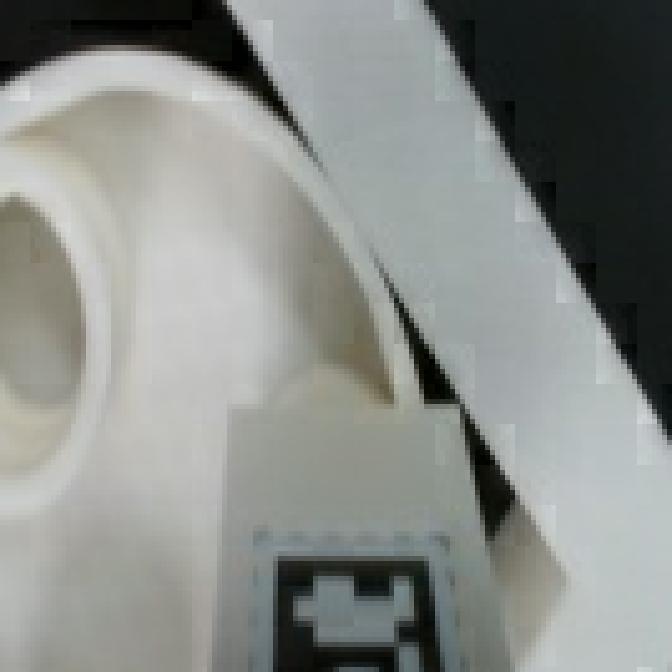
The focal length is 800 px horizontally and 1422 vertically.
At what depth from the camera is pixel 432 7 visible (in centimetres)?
15.4

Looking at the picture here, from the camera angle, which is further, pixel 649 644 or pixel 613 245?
pixel 613 245

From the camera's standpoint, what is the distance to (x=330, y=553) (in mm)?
90

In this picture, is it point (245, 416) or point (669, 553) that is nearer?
point (245, 416)

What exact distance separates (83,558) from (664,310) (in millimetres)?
119

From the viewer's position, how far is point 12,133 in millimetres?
128

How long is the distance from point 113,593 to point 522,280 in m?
0.09

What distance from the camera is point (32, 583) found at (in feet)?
0.51

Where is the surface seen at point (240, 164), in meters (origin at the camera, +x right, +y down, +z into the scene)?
(-0.017, -0.017, 0.145)

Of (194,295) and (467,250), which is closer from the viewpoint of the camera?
(467,250)

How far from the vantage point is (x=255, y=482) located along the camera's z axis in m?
0.10

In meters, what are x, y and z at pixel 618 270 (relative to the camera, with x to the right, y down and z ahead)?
(0.056, -0.007, 0.161)

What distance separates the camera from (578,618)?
0.450 feet

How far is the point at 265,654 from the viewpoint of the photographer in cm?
8.1

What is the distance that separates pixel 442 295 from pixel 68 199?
6.2cm

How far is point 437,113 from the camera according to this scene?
0.415ft
